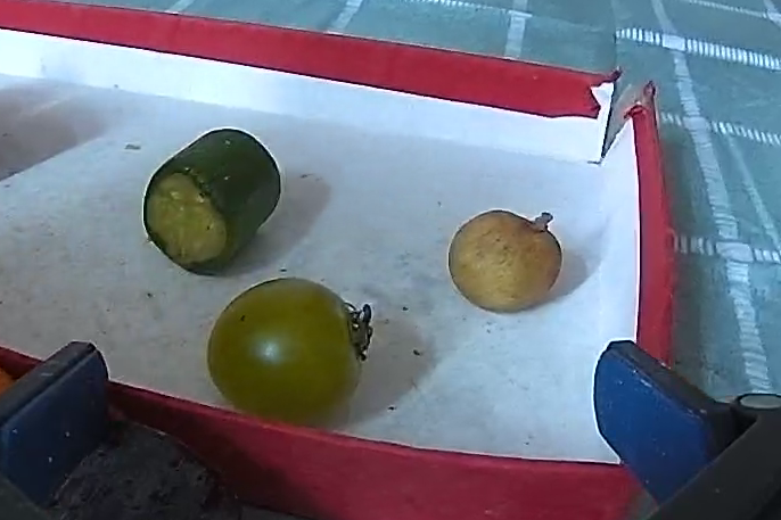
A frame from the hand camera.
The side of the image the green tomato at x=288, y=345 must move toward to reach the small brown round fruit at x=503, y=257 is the right.
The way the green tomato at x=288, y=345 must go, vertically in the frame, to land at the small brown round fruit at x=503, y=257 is up.
